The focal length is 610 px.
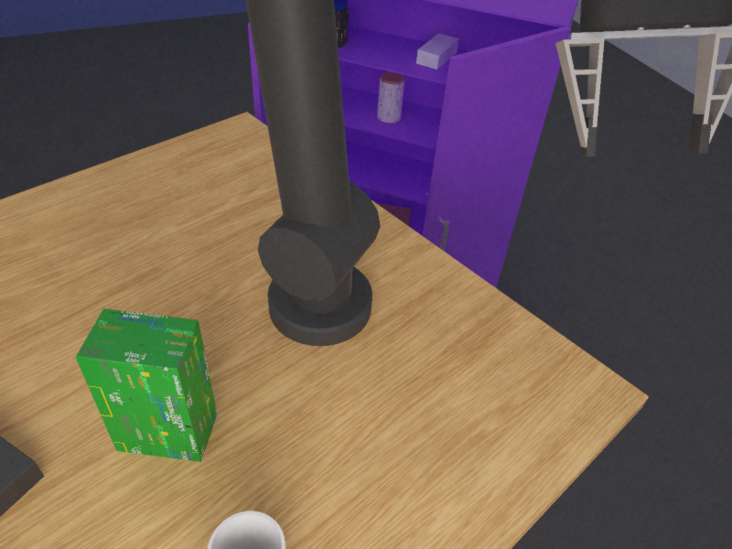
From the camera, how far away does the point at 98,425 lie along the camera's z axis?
2.314 ft

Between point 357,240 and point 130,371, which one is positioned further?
point 357,240

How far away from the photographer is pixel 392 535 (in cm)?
63.2

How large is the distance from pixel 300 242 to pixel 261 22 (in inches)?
9.44

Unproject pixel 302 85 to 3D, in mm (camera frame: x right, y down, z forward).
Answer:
(-62, -184, 594)

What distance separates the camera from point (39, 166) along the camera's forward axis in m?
2.369

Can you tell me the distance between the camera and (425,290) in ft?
2.933

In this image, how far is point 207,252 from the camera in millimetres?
927

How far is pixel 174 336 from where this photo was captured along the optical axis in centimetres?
59.0

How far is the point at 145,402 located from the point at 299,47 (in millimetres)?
376

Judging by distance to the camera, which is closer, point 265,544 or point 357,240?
point 265,544

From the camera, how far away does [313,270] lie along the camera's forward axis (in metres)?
0.718

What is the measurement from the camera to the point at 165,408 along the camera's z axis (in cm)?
61.0

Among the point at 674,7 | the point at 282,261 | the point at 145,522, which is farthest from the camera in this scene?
the point at 282,261

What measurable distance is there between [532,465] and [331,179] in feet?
1.303

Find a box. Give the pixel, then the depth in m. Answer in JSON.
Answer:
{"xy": [150, 383], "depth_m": 0.583}

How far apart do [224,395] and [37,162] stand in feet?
6.800

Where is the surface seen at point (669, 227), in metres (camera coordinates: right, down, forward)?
(1.152, -0.179, 2.316)
